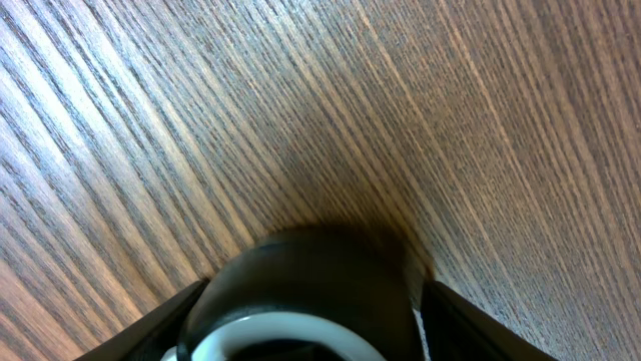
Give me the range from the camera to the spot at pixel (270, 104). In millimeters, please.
82 millimeters
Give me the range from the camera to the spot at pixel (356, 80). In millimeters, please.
81 millimeters
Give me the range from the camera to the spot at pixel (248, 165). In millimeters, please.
87 millimeters
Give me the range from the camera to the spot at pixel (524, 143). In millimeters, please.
85 millimeters
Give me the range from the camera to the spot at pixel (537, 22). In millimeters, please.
77 millimeters
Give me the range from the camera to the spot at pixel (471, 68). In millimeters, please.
80 millimeters
